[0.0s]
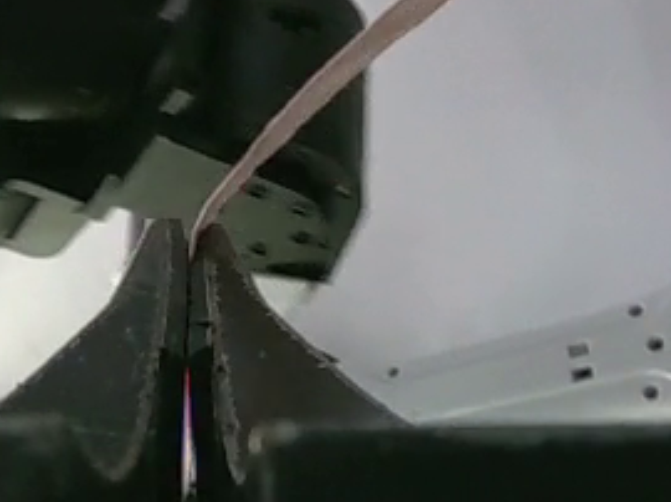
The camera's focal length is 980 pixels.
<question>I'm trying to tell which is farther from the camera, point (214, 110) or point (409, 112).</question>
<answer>point (409, 112)</answer>
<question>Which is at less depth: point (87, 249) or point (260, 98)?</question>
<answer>point (260, 98)</answer>
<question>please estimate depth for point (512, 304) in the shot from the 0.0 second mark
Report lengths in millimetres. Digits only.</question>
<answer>764</answer>
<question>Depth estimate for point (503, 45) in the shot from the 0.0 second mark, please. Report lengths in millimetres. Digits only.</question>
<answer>655</answer>
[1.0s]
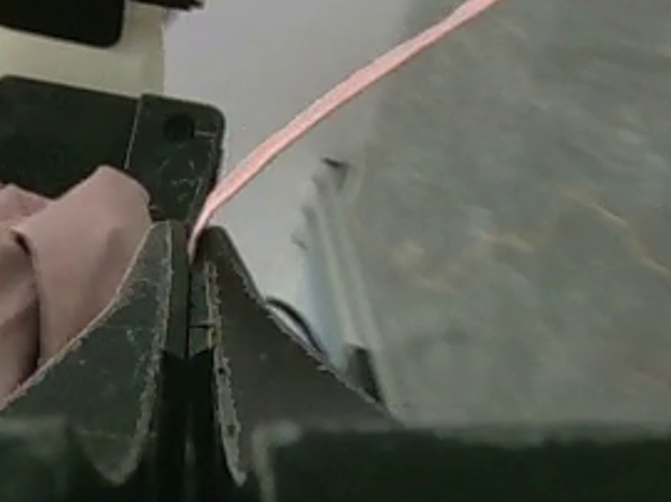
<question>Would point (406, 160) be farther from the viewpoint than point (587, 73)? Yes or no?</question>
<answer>yes</answer>
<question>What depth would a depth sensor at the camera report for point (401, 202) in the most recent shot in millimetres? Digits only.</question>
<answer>582</answer>
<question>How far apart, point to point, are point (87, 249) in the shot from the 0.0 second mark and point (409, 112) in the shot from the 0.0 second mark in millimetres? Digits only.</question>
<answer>295</answer>
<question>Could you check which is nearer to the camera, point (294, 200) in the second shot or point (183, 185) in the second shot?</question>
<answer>point (183, 185) in the second shot</answer>
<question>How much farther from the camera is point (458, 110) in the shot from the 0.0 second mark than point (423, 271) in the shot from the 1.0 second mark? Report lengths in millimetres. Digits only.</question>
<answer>150</answer>
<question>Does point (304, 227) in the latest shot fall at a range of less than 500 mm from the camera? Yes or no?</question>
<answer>no</answer>
